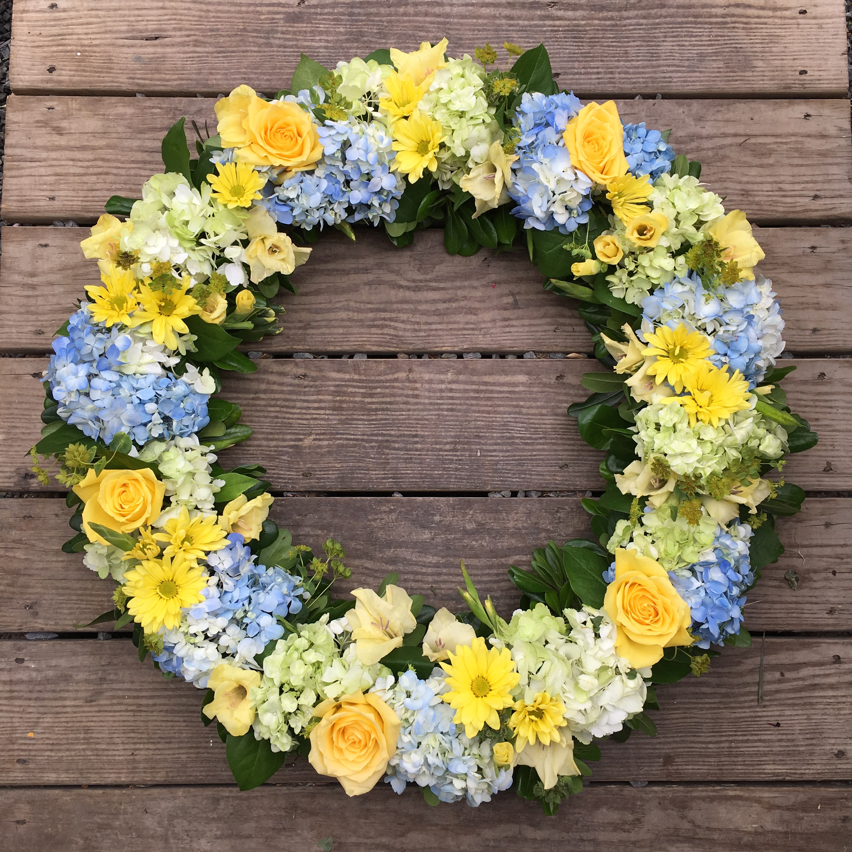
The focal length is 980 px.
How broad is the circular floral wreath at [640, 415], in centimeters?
around 74.9 cm
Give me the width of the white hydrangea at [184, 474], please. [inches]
around 3.0 in
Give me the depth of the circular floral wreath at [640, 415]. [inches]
around 37.8 in
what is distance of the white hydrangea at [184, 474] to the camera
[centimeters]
around 95.6 cm
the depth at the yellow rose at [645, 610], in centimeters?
around 90.0 cm
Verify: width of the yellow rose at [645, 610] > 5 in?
no
